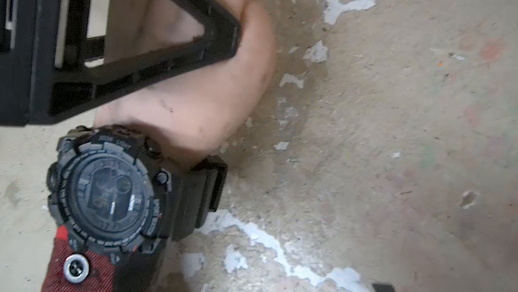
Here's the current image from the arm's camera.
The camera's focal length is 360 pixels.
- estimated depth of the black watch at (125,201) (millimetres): 149
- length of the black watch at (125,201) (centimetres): 7.1
